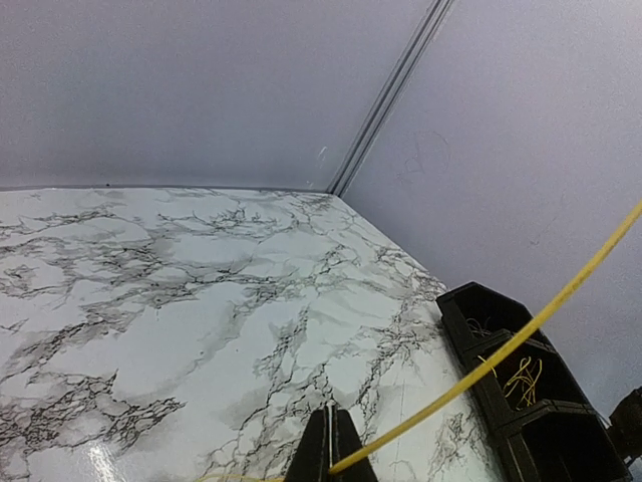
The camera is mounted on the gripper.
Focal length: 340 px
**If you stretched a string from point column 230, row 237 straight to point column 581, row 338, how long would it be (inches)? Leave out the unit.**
26.3

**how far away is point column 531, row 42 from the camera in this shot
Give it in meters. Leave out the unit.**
0.524

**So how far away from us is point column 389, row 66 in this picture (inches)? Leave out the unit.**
26.6

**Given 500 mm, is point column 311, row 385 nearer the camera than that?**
yes

